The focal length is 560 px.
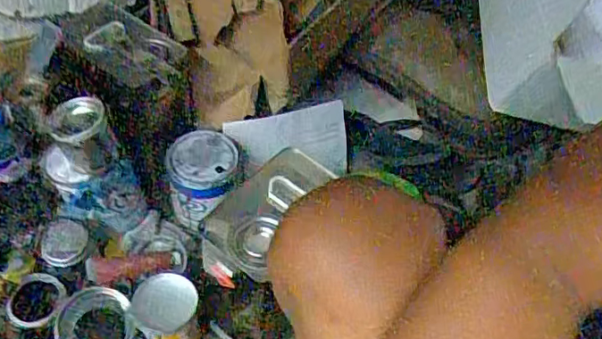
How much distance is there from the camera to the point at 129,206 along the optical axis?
802mm

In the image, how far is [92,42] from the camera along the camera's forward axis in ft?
2.469

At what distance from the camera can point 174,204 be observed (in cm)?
83.5

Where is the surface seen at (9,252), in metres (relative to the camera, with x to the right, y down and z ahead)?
(-0.382, 0.109, 0.733)

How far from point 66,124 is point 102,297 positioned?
235mm

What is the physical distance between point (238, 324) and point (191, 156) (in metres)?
0.239

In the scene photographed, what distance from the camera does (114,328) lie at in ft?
2.251

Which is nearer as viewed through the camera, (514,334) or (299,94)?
(514,334)

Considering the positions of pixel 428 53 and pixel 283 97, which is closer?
pixel 428 53

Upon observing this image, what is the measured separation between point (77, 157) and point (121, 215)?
103mm

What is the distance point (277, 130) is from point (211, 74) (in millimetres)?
137

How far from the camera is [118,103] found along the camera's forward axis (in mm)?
784

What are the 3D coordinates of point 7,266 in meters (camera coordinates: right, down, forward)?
(-0.380, 0.125, 0.725)

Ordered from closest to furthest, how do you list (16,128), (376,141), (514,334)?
1. (514,334)
2. (16,128)
3. (376,141)

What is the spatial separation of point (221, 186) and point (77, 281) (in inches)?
8.67

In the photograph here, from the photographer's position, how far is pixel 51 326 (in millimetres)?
687

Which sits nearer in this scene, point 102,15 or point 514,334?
point 514,334

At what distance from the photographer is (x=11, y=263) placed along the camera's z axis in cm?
72.6

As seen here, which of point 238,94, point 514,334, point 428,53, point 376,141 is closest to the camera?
point 514,334

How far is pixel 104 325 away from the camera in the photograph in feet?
2.251

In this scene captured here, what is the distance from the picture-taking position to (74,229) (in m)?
0.721

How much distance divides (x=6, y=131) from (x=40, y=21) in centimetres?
16.2

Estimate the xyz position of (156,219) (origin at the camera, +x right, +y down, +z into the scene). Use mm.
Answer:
(-217, 75, 843)
